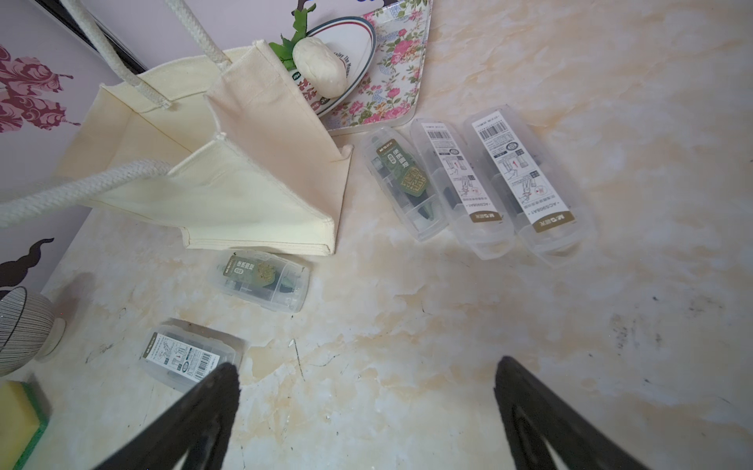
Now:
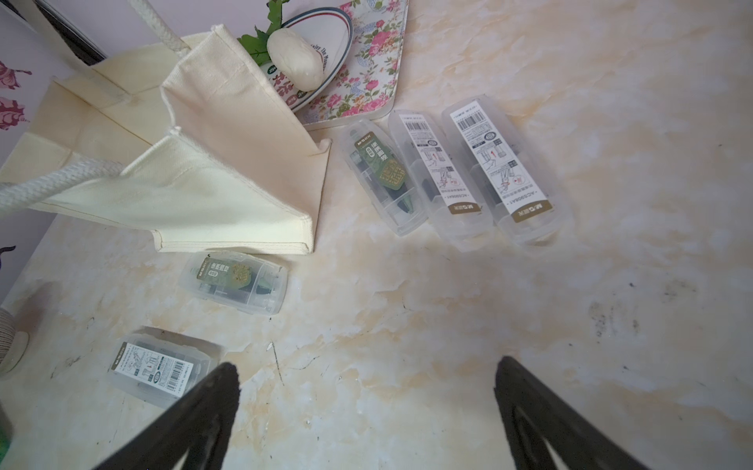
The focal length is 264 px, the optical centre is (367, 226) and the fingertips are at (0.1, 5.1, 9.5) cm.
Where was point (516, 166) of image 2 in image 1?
[538, 177]
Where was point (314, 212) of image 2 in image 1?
[336, 215]
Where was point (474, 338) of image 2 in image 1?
[492, 344]
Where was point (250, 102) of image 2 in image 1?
[281, 110]
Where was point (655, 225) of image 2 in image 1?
[681, 239]
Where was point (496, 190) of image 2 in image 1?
[517, 199]
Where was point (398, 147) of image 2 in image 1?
[420, 155]
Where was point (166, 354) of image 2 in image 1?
[194, 345]
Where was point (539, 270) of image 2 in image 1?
[559, 280]
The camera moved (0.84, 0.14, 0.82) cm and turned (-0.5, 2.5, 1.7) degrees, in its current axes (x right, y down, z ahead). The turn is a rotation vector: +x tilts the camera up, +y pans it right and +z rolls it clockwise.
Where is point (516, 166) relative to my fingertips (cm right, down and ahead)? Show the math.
Same point in image 1: (538, 177)
Lens distortion: small
Corrected for the turn = (538, 177) rotated by (0.5, -2.5, -1.7) degrees = (521, 171)
Shift in x = 521 - 516 = 5 px, too small to triangulate
Depth by eye ~ 19.3 cm
Right of the camera ~ 11.0 cm
Down from the camera ~ -4.1 cm
From the fingertips = (right, down, depth) - fingertips = (11.0, -4.1, 19.3) - (0.1, 5.1, 9.5) = (10.9, -9.2, 9.8) cm
If I closed now, would that point be between the fingertips? no
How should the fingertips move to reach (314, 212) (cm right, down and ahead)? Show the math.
Same point in image 1: (336, 215)
Lens distortion: small
Corrected for the turn = (336, 215) rotated by (0.5, -2.5, -1.7) degrees = (324, 214)
Shift in x = 324 - 314 = 10 px
Pixels from centre = 324 - 367 = -43 px
Depth = (focal length * move right - pixels from centre * move ahead) / shift = (264 * 0.84 - (-43) * 0.82) / 10 = (221.76 - (-35.26)) / 10 = 257.02 / 10 = 25.7 cm
Right of the camera = (x - centre x) * depth / focal length = (314 - 367) * 25.7 / 264 = -5.2 cm
Down from the camera = (y - centre y) * depth / focal length = (212 - 226) * 25.7 / 264 = -1.4 cm
From the fingertips = (right, down, depth) - fingertips = (-5.2, -1.4, 25.7) - (0.1, 5.1, 9.5) = (-5.3, -6.5, 16.2) cm
If I closed now, would that point be between the fingertips? no
